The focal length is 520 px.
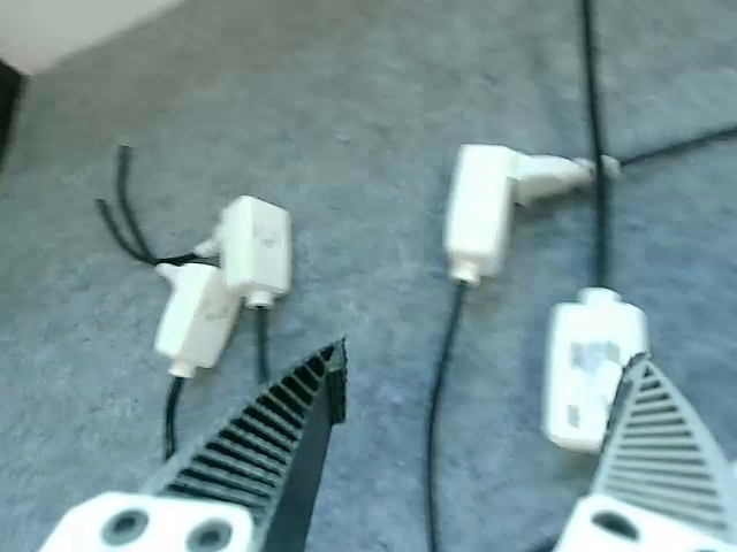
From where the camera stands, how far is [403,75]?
0.352 meters

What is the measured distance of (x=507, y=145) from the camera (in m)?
0.282

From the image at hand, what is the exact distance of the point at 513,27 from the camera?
324 mm

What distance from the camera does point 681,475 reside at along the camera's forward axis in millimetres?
80

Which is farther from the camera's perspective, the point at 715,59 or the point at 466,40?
the point at 466,40

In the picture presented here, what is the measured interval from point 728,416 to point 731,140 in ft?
0.396

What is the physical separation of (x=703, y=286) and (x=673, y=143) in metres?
0.074

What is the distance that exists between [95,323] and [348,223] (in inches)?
8.49

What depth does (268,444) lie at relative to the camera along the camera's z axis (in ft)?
0.317

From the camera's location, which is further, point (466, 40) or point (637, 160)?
point (466, 40)

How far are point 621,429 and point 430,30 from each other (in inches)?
13.15

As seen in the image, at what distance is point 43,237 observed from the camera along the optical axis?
486 millimetres

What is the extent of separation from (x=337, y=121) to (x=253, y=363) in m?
0.178

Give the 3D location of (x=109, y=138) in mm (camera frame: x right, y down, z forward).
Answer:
(-246, -137, 505)

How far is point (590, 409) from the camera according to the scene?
0.607 feet

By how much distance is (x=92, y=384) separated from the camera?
1.176 ft

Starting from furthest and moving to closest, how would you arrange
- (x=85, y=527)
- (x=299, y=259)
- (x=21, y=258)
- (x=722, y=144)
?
(x=21, y=258)
(x=299, y=259)
(x=722, y=144)
(x=85, y=527)

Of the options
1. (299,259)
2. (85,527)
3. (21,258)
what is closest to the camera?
(85,527)

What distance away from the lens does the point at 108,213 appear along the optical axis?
1.394ft

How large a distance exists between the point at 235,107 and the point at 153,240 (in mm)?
130

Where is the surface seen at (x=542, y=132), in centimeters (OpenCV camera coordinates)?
(9.4, -7.7, 27.5)

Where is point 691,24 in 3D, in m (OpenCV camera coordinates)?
(0.166, -0.130, 0.263)

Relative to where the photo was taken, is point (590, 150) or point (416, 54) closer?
point (590, 150)
